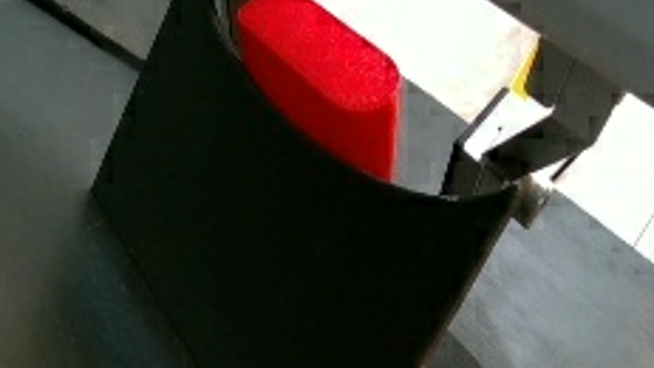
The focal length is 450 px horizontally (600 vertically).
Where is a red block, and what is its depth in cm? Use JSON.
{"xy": [332, 83], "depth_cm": 11.1}
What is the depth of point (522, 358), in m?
0.309
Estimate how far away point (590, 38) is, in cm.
6.6
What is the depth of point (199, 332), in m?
0.125
